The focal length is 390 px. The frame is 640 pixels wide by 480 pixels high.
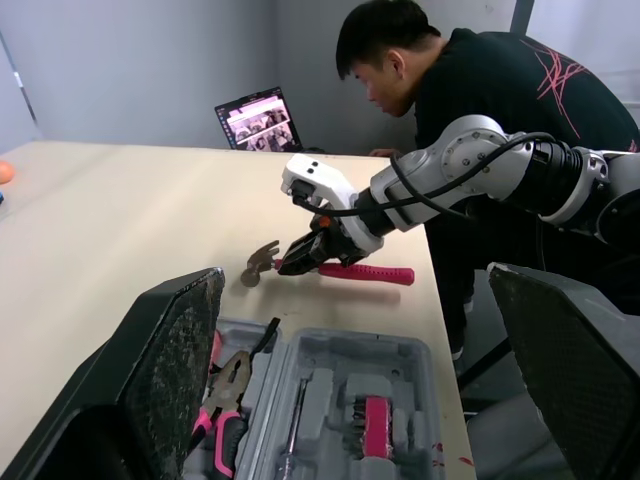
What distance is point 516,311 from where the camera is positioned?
91 mm

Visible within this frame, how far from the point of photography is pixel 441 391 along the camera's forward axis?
0.315m

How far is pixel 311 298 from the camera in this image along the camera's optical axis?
0.409 metres

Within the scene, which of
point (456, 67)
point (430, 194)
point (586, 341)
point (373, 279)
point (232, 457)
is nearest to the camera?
point (586, 341)

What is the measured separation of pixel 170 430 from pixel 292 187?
0.946ft

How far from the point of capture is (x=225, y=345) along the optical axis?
34.1 centimetres

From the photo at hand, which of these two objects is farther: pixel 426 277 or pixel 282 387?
pixel 426 277

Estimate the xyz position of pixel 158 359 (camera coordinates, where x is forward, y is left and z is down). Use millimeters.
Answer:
(65, 27, 19)

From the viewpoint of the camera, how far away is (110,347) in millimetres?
63

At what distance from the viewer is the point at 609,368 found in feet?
0.201

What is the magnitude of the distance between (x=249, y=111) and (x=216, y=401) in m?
0.970

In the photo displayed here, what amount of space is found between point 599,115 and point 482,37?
278 millimetres

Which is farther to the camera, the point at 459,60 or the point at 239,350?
the point at 459,60

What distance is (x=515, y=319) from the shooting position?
0.091 metres

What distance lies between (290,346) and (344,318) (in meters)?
0.073

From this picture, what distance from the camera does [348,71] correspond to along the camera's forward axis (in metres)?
0.929

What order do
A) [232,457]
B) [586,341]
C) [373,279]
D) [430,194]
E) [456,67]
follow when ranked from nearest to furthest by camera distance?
[586,341] → [232,457] → [430,194] → [373,279] → [456,67]

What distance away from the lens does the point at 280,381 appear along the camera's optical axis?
0.993ft

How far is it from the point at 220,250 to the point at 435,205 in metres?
0.272

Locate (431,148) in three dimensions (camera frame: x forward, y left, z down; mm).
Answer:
(327, -92, -78)

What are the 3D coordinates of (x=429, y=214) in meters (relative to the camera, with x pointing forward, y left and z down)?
(0.337, -0.093, -0.024)

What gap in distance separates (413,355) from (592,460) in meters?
0.273

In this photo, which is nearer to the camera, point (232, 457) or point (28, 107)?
point (232, 457)
